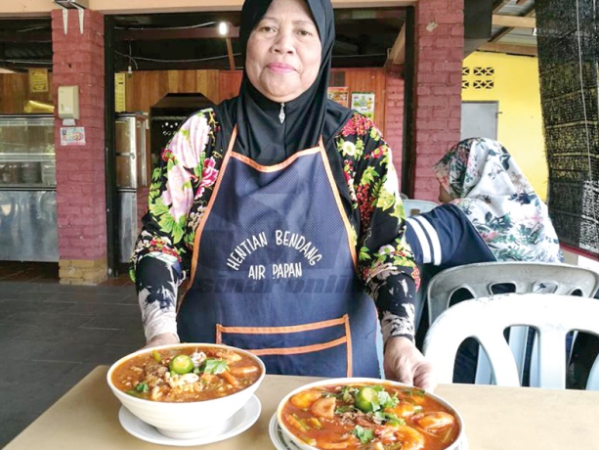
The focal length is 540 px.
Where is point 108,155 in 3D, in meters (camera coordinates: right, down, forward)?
(-1.88, -0.69, 5.28)

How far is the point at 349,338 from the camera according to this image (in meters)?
1.37

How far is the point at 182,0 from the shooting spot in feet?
15.8

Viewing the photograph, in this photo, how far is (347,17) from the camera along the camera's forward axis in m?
5.00

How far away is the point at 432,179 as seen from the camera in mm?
4742

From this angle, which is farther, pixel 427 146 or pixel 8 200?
pixel 8 200

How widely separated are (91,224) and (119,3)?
2057 millimetres

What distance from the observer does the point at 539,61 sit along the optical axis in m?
2.93

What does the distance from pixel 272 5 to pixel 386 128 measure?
6732mm

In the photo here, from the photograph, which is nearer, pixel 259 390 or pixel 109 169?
pixel 259 390

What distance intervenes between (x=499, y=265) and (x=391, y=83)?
634 centimetres

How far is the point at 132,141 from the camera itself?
5.55m

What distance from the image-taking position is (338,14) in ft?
16.4

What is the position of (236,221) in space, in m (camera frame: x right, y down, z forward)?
(-0.15, -0.01, 1.30)

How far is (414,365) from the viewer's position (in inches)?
41.4

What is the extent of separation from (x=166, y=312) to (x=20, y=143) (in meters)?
5.58

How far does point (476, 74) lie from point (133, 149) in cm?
717

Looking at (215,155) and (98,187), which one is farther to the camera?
(98,187)

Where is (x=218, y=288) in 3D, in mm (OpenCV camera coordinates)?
(-199, 155, 1317)

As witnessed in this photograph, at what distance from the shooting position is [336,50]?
783cm

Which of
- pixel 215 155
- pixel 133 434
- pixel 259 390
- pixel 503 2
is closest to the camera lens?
pixel 133 434

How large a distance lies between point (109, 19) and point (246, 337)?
4.71m

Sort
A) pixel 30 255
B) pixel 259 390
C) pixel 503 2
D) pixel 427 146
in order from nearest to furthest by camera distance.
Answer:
pixel 259 390 → pixel 427 146 → pixel 30 255 → pixel 503 2
